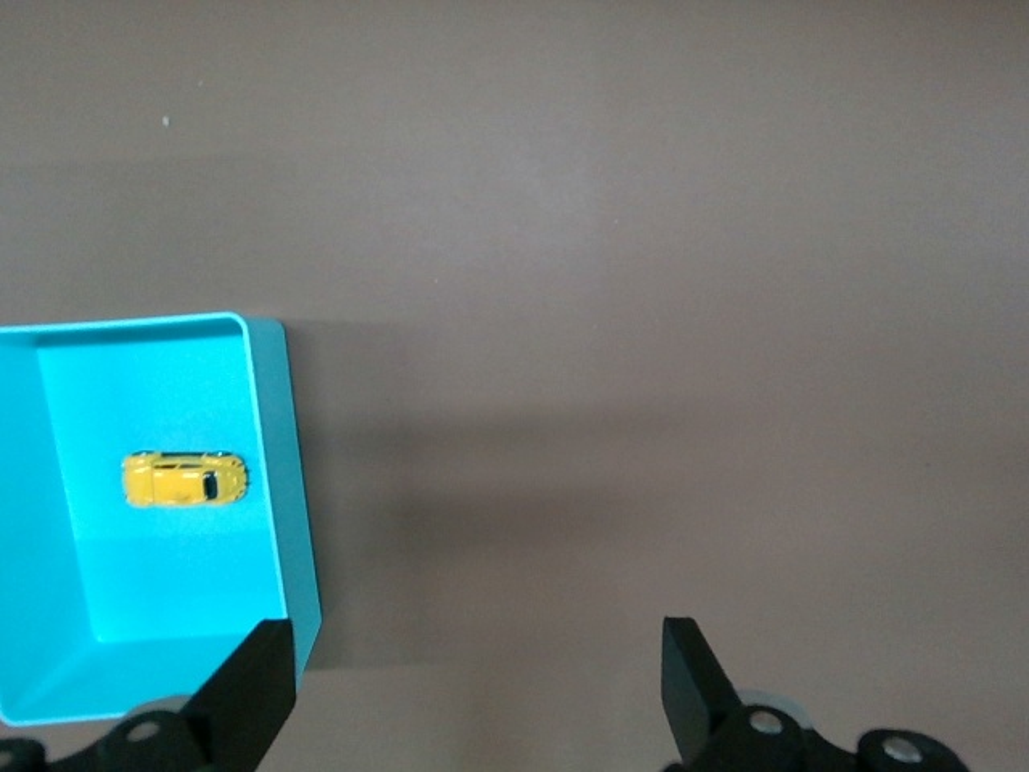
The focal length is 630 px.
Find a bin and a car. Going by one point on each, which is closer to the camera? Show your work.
Bin: pixel (274, 467), depth ≈ 49.2 cm
Car: pixel (185, 478), depth ≈ 54.6 cm
Compare the depths: 49.2 < 54.6
Answer: bin
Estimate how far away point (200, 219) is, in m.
0.543
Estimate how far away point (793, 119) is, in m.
0.535
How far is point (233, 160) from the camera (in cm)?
53.5
